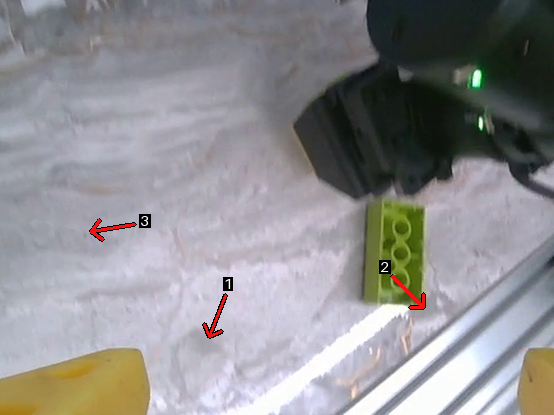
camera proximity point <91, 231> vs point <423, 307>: point <91, 231>
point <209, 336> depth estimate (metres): 0.285
